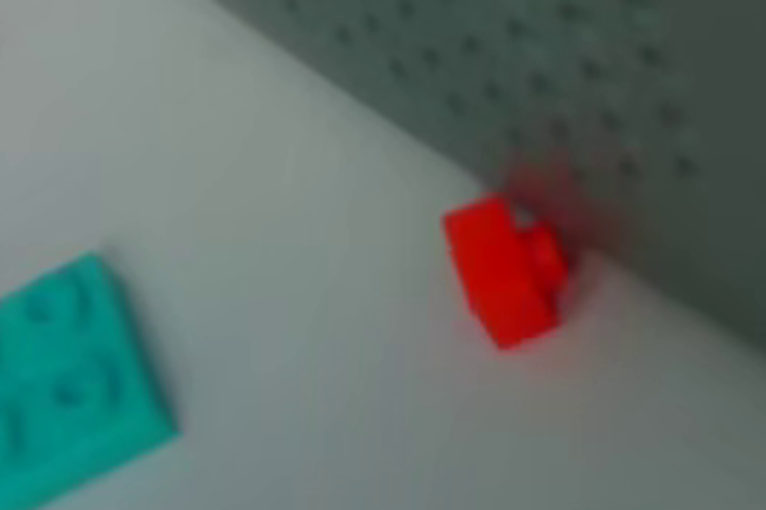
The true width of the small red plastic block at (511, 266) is 1.4 centimetres.
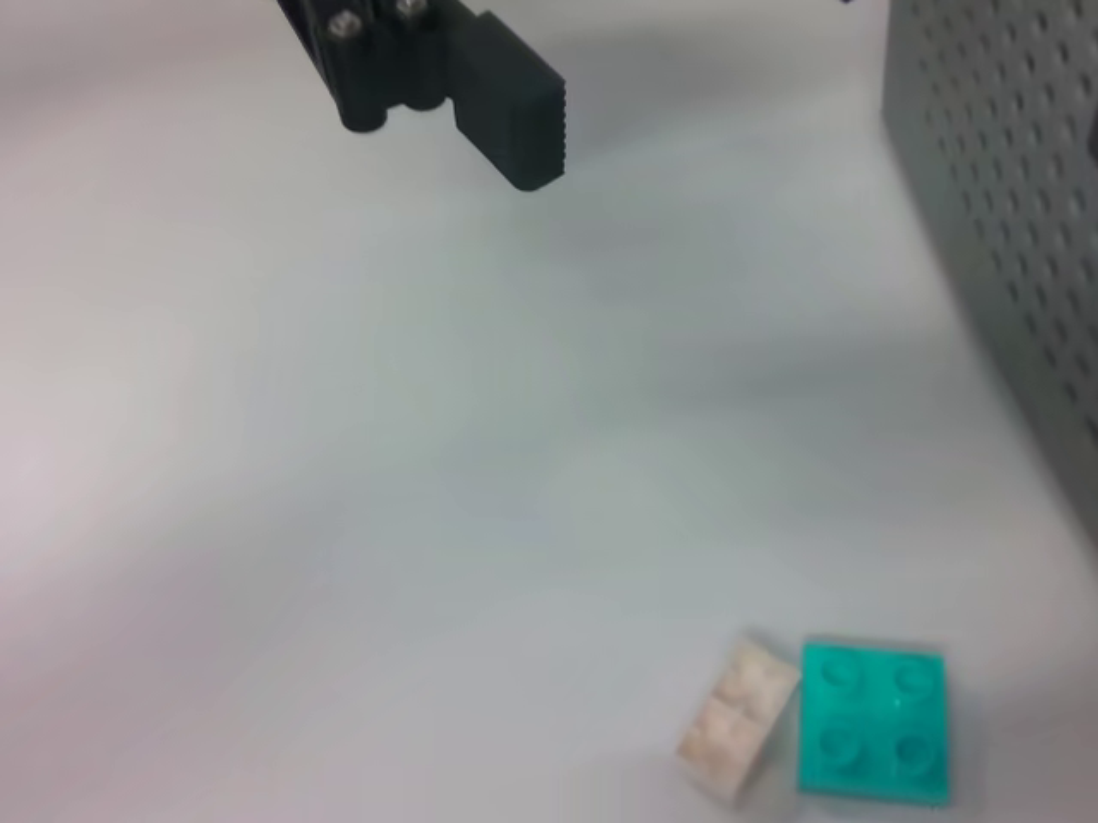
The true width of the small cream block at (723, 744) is 1.5 centimetres.
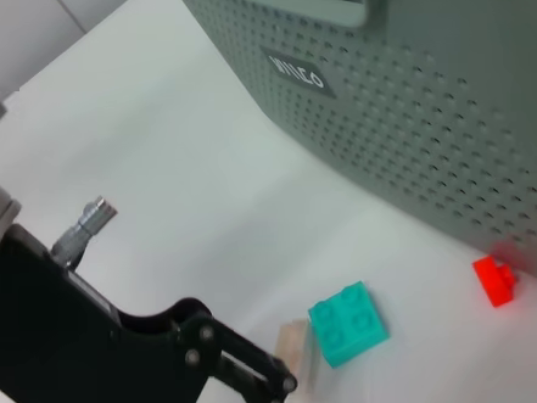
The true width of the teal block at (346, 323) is 3.1 centimetres.
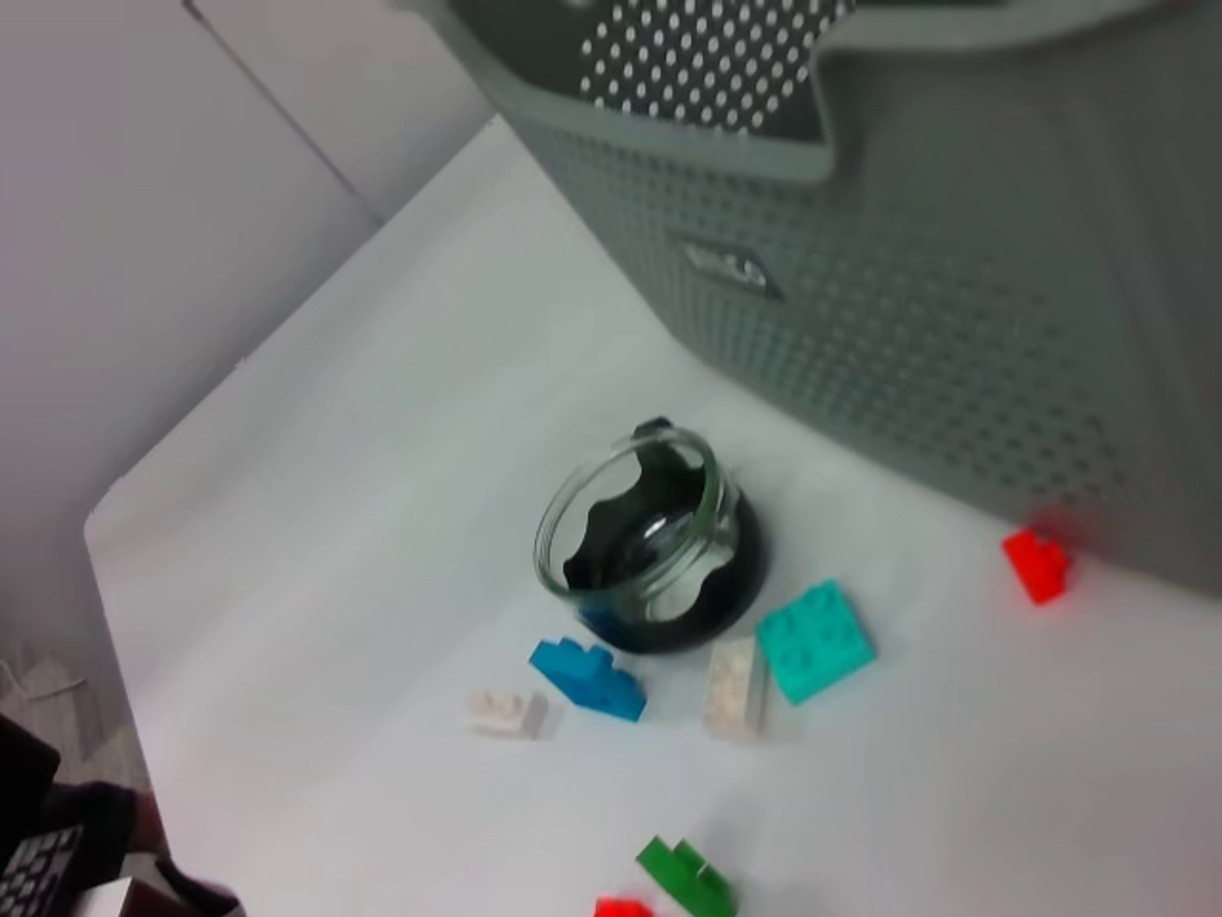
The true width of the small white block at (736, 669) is 1.8 centimetres.
